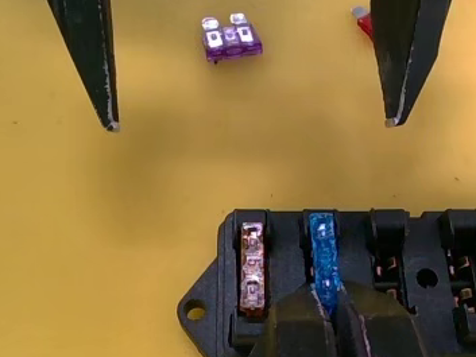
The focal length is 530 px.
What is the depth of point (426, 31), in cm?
12.9
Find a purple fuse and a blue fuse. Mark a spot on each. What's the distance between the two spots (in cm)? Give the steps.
Purple fuse: pixel (236, 41), depth: about 17.2 cm
Blue fuse: pixel (324, 239), depth: about 11.2 cm
Difference in the image plane: about 7.0 cm
Depth difference = 17.2 - 11.2 = 6.0 cm
Total distance = sqrt(difference in the image plane^2 + depth difference^2) = sqrt(7.0^2 + 6.0^2) = 9.2 cm
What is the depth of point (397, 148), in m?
0.165
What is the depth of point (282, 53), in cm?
18.1
